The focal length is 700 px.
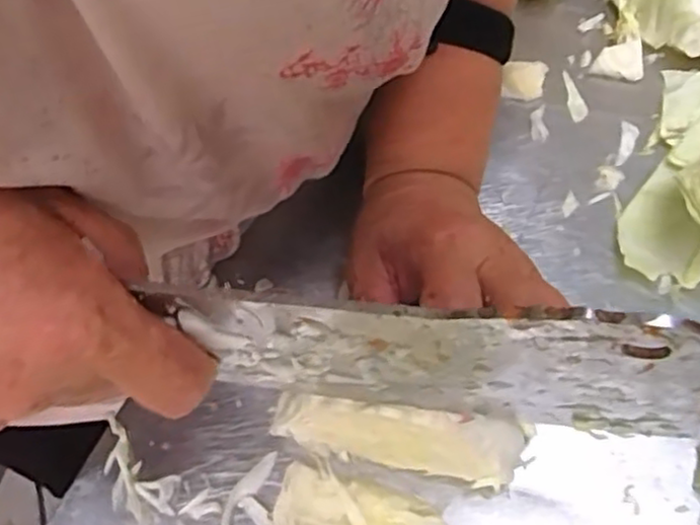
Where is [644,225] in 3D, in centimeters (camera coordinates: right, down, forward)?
(15.7, -2.0, 35.6)

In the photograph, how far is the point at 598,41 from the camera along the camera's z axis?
1.348 ft

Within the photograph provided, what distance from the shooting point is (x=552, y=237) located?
14.37 inches

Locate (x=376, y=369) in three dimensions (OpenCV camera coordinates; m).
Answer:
(0.010, 0.034, 0.226)

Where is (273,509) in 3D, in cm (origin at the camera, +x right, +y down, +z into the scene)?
(-3.1, 10.7, 31.8)

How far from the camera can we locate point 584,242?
0.360m

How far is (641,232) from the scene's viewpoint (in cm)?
35.4

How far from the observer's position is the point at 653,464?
313 mm

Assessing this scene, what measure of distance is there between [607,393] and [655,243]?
0.575 feet

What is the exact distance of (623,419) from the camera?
224 mm

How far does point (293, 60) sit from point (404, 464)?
0.604ft

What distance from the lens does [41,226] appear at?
19.5cm

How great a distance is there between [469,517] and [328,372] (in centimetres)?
12.1

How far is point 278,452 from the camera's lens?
327 millimetres

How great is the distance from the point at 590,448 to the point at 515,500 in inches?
1.68

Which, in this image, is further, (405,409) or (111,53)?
(405,409)

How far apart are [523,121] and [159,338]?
0.260m

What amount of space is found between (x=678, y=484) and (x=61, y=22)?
0.301 m

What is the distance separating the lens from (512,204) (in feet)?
1.229
